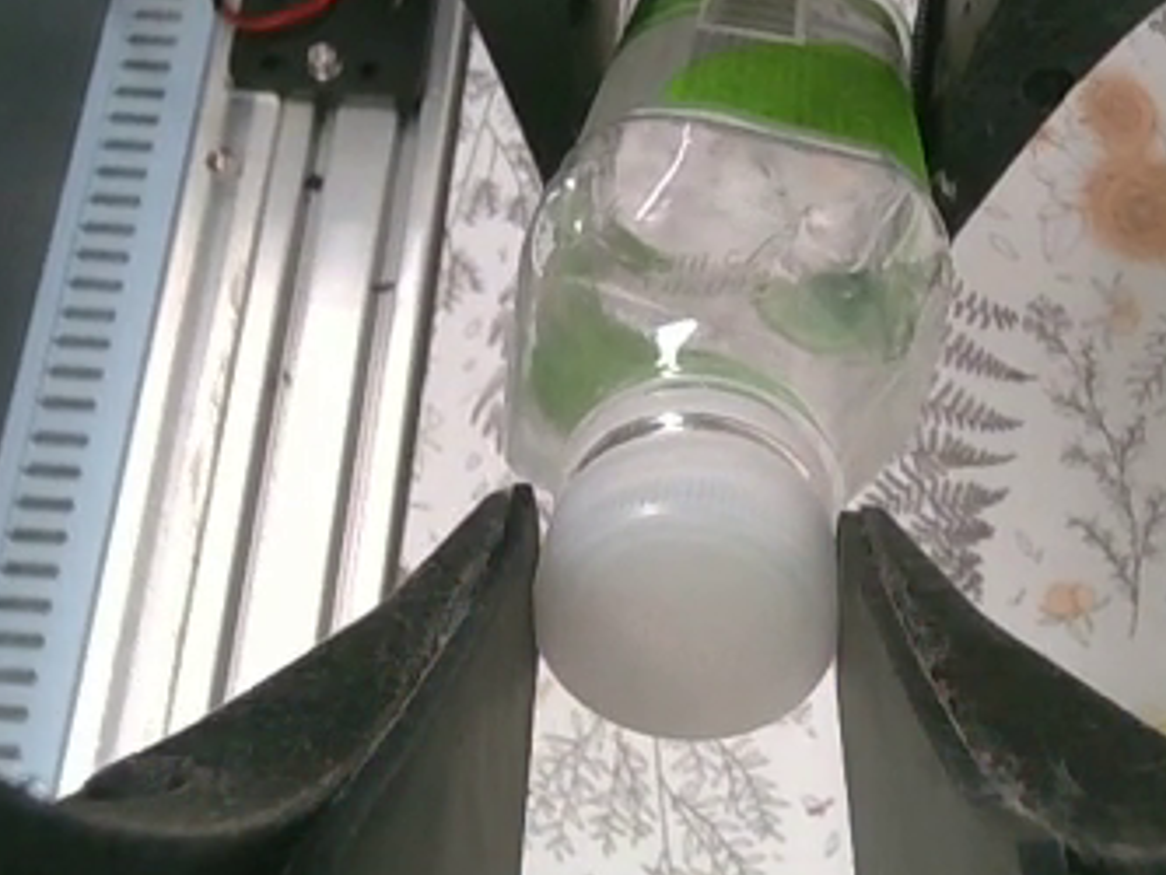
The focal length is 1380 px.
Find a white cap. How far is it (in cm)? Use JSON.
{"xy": [688, 586], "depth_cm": 13.8}
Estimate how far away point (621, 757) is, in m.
0.426
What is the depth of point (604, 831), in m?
0.418
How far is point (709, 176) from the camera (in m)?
0.177
